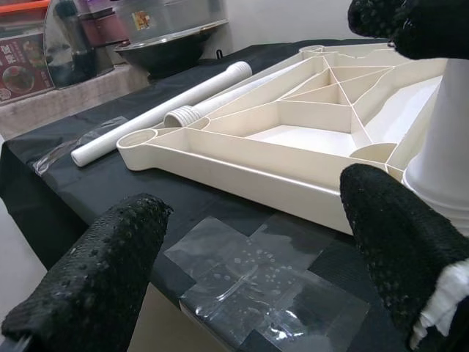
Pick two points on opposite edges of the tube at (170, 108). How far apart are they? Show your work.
Actual size ≈ 36.2 cm
Edges: (73, 161), (249, 66)
Size in pixels = √((249 - 73)² + (161 - 66)²) = 200 px
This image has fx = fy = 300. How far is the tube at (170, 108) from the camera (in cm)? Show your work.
Distance = focal length · actual size / size in pixels = 300 · 36.2 / 200 = 54.3 cm
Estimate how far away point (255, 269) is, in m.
0.22
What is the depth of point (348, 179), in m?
0.10
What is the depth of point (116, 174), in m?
0.39
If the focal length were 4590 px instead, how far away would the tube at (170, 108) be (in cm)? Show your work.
Distance = focal length · actual size / size in pixels = 4590 · 36.2 / 200 = 830.8 cm
